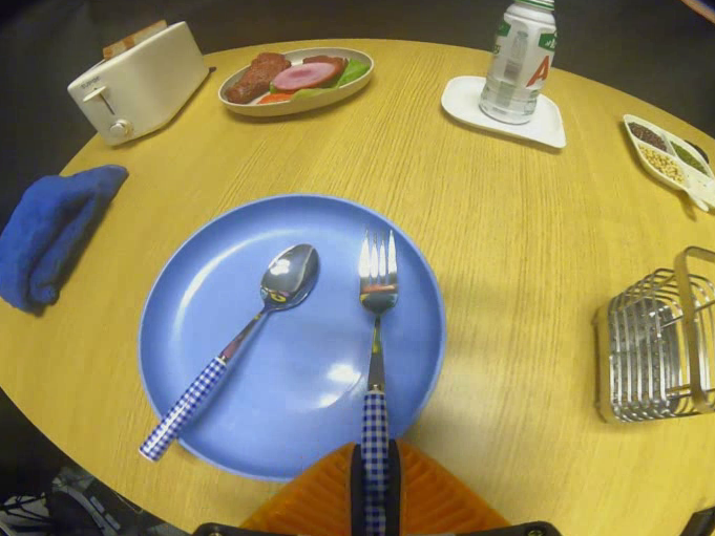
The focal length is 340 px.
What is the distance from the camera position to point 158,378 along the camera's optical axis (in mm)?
192

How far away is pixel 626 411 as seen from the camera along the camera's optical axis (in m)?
0.152

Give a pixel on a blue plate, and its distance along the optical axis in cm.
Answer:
(244,341), 21.3 cm

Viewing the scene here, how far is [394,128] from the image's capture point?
1.088 ft

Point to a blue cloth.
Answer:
(49,231)

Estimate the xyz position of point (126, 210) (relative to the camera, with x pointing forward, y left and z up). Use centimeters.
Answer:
(32.6, 26.3, 8.6)

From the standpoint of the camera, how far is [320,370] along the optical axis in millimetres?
205

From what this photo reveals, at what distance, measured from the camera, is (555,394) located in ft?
0.605

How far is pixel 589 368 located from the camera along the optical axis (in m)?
0.190

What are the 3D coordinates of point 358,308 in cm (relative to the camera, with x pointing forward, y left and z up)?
(22.5, -0.1, -3.1)

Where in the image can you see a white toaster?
(139, 81)

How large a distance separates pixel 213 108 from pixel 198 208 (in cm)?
23.0

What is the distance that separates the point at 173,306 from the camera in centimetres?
22.9

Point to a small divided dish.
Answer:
(674, 161)

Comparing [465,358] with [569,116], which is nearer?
[465,358]

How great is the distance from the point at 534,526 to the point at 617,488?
18.6cm

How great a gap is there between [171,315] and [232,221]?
93 mm

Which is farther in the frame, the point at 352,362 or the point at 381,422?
the point at 352,362

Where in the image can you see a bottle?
[519,58]

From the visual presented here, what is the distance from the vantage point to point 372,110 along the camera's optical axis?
0.354 metres

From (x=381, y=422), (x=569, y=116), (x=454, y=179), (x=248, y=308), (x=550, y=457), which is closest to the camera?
(x=381, y=422)

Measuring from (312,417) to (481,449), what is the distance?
0.108 meters

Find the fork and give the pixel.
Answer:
(377,341)
